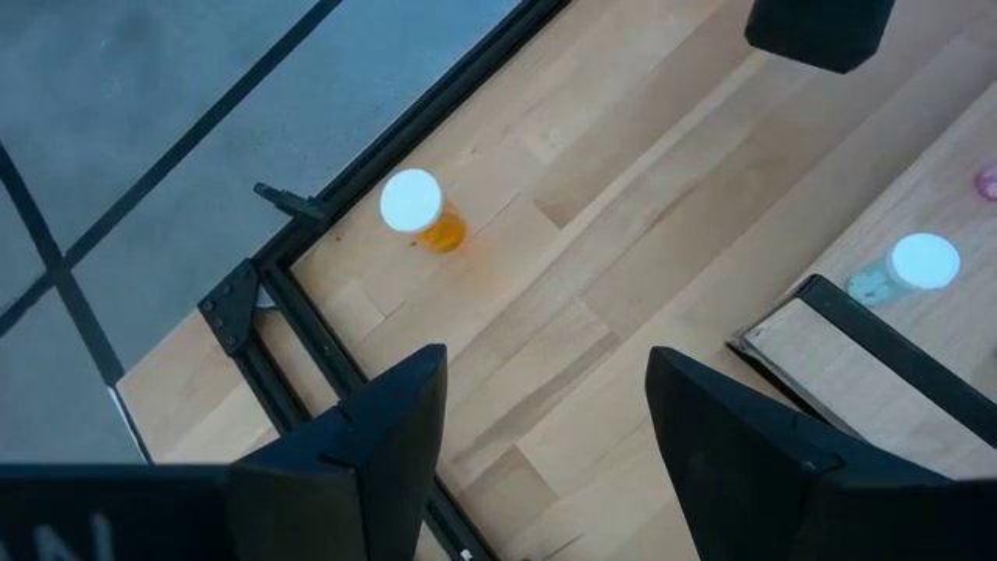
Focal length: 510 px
Operator: What is the maximum extent of the orange bottle?
Robot: It's 2.8 in long.
Operator: Could a parallel gripper set to 0.59 in close around the orange bottle? Answer yes or no.
Robot: No
Operator: Which is the more faraway one, the orange bottle or the white cap located at (923,259)?
Robot: My answer is the orange bottle.
